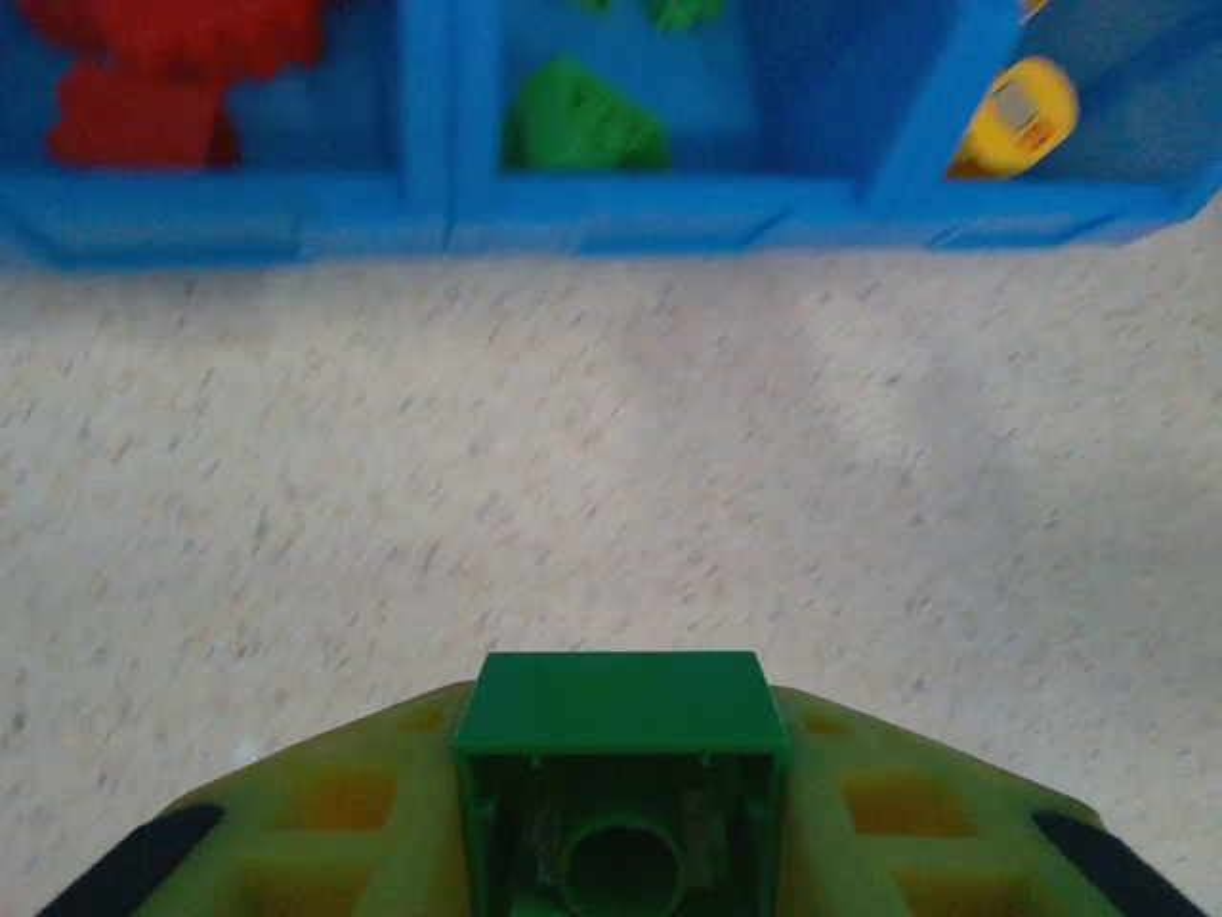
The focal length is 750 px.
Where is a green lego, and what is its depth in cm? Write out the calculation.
Position in the image: (569, 123)
Edge pixels: (585, 69), (587, 168)
Apparent size = √((587 - 585)² + (168 - 69)²) = 99 px
Real size ≈ 3.4 cm
Depth = focal length × real size / apparent size = 750 × 3.4 / 99 = 25.8 cm
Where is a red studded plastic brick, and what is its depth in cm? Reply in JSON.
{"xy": [121, 123], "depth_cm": 21.3}
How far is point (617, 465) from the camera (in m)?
0.281
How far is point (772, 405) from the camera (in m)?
0.302
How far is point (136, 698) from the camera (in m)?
0.228
